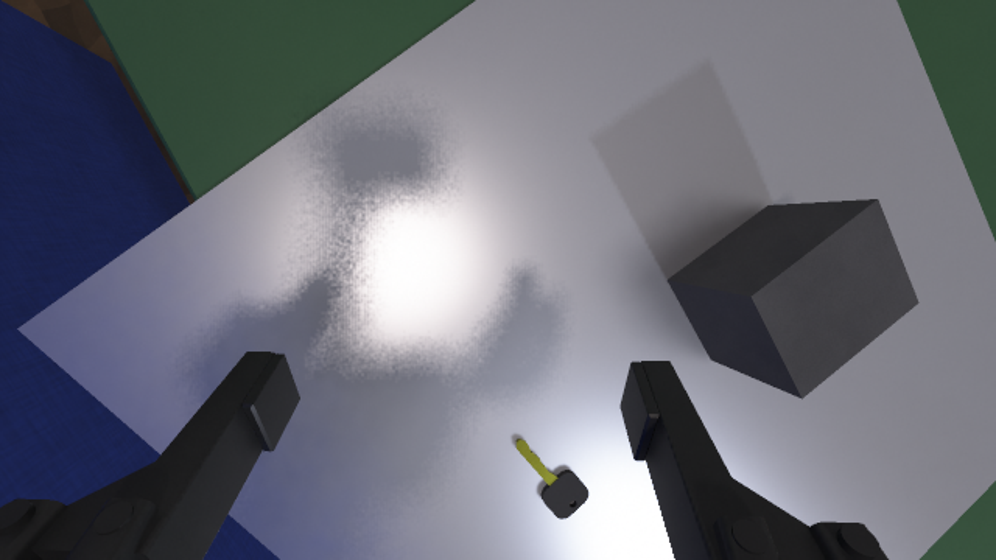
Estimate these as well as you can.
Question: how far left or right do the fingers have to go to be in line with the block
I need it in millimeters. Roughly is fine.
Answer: right by 129 millimetres

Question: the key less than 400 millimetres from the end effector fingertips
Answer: yes

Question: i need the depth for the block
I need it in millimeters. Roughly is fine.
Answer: about 177 millimetres

